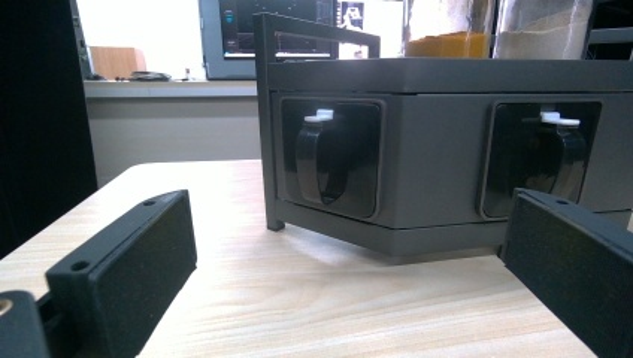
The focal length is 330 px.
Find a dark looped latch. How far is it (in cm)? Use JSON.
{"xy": [321, 158], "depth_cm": 26.4}
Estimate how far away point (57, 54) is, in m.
1.10
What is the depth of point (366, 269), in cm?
28.0
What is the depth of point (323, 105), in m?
0.27
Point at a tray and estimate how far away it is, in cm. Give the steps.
Location: (439, 166)
Edges: (425, 255), (450, 58)
Size in pixels = √((450 - 425)² + (255 - 58)²) = 199 px
Actual size ≈ 15.5 cm
Distance from the camera = focal length × actual size / size in pixels = 330 × 15.5 / 199 = 25.7 cm
